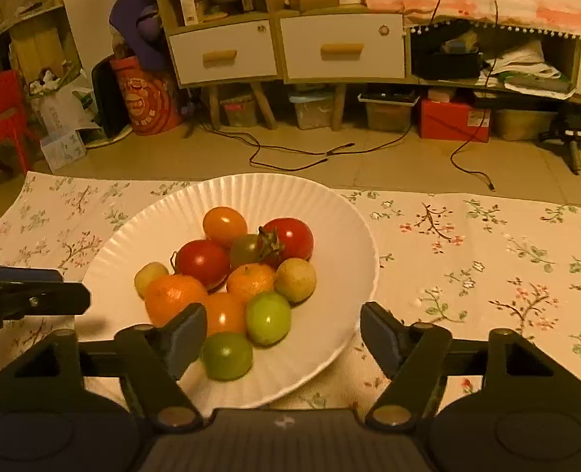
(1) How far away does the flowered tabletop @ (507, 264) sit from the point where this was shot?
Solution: 24.5 cm
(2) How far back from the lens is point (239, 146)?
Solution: 119.1 cm
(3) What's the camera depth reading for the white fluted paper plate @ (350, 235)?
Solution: 24.8 cm
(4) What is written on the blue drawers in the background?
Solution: The drawers are white, with no visible writing.
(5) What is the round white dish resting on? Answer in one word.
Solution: Tablecloth
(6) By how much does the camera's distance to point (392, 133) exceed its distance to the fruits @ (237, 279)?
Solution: 88.9 cm
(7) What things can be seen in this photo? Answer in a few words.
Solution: Fruits, white dish, patterned cloth, drawers, storage bins, cables, black gripper
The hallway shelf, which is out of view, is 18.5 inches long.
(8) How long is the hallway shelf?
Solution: The hallway shelf is 18.5 inches long.
